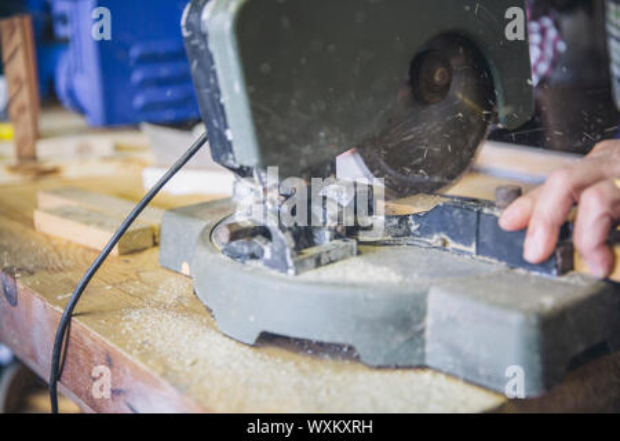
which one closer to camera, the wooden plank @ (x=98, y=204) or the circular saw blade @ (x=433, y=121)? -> circular saw blade
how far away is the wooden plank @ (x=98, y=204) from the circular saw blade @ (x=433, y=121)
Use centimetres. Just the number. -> 55.9
